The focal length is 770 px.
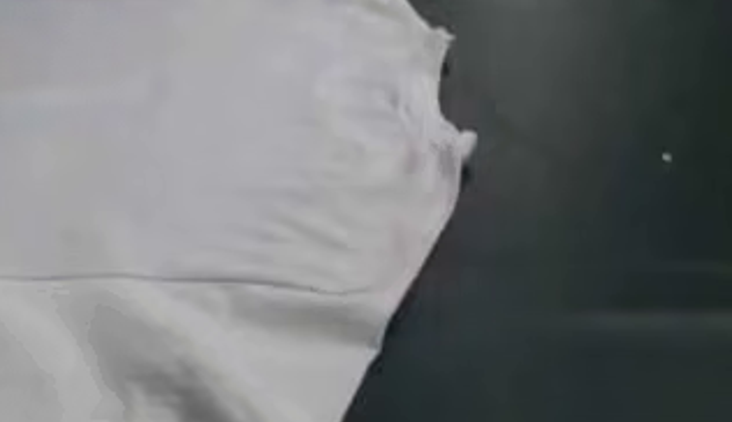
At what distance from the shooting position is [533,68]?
1.753 feet

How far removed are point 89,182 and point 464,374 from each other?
21.2 cm

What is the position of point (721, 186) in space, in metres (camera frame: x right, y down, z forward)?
(0.178, -0.011, 0.411)

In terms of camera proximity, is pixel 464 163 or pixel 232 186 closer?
pixel 232 186

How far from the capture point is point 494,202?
0.391 meters

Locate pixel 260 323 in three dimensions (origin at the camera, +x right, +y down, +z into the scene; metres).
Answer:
(-0.042, 0.044, 0.292)

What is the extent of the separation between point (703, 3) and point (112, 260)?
528mm

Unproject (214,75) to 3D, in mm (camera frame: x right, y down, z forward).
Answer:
(-96, -84, 478)

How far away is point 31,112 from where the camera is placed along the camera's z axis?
43.6 centimetres

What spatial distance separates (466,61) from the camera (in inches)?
21.28

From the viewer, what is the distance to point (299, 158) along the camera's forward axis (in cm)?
39.4

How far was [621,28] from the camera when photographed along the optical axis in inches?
23.57

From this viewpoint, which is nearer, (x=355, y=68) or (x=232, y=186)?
(x=232, y=186)

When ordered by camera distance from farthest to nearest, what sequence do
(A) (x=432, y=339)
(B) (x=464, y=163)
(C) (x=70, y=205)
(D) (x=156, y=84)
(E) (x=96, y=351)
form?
(D) (x=156, y=84) > (B) (x=464, y=163) > (C) (x=70, y=205) > (A) (x=432, y=339) > (E) (x=96, y=351)

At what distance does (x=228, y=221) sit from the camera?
34.7cm

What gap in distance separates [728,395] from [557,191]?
5.65 inches

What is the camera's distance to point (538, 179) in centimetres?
41.0

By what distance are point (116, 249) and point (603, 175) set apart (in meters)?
0.251

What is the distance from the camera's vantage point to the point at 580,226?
37.5 cm

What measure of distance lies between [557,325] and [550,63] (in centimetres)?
27.5

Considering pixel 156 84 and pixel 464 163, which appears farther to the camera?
pixel 156 84

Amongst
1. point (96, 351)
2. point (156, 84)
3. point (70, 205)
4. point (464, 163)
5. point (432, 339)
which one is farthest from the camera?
point (156, 84)

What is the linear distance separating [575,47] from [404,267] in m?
0.309
